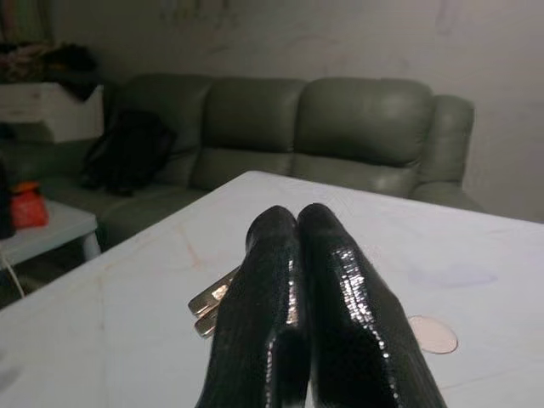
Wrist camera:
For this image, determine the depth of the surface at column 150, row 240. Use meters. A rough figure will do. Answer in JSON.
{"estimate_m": 0.46}

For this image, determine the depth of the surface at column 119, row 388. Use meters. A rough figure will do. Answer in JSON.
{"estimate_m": 0.25}

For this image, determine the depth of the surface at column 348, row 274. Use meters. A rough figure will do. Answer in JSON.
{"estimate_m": 0.07}

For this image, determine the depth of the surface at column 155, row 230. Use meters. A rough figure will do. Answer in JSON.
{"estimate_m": 0.49}

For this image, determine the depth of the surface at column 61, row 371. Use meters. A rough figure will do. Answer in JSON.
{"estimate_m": 0.26}

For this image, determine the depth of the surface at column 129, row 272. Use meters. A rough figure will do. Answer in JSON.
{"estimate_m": 0.39}

